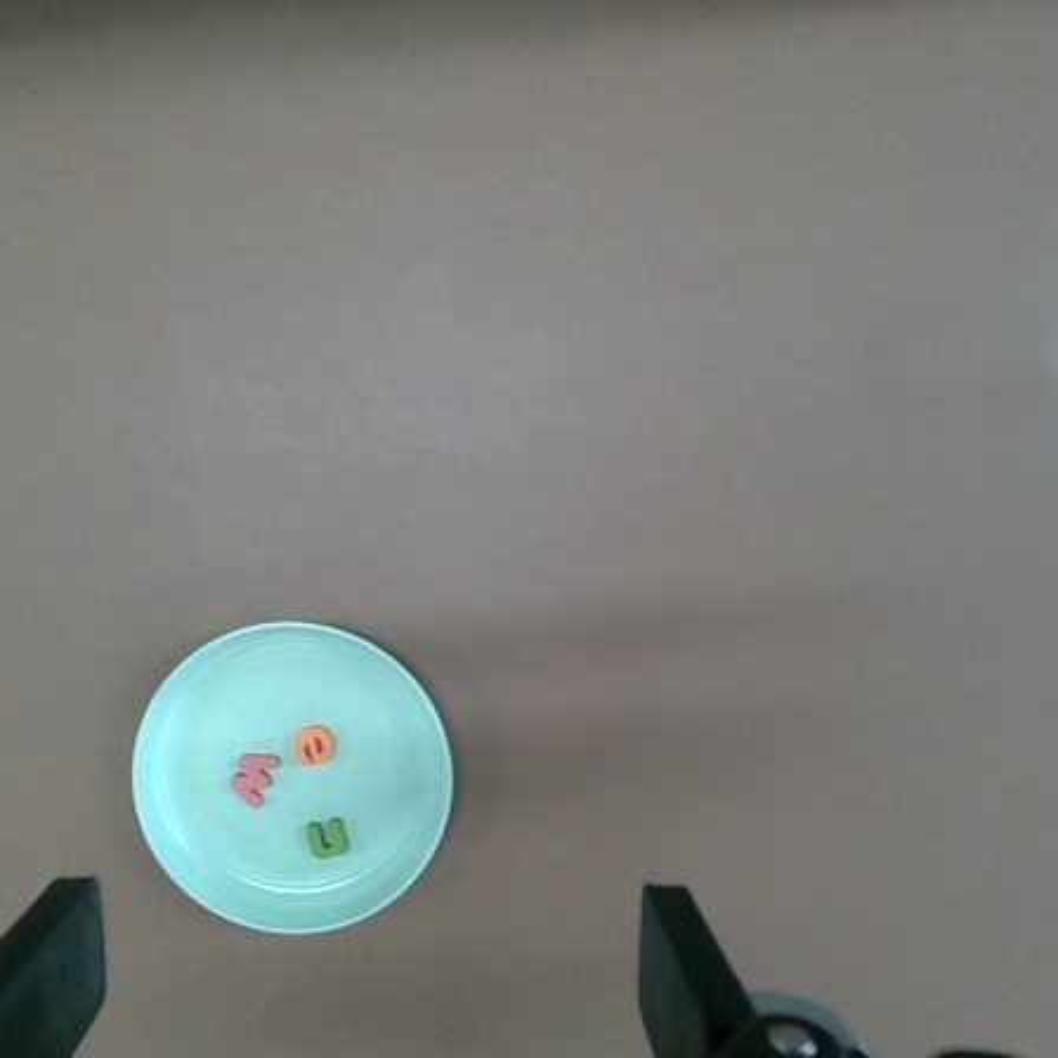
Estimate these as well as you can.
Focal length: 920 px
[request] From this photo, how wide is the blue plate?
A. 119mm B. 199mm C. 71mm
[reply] B
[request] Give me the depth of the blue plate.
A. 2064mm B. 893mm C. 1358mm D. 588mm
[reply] D
